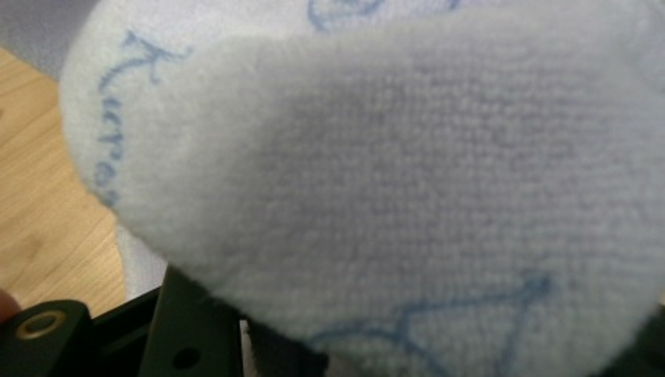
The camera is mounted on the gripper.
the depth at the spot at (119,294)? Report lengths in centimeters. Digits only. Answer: 16.9
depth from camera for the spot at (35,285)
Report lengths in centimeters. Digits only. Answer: 16.4
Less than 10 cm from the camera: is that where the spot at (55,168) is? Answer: No
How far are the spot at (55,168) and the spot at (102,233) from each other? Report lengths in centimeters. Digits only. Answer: 4.0
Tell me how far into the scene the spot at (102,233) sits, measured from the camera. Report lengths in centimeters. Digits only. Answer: 17.1
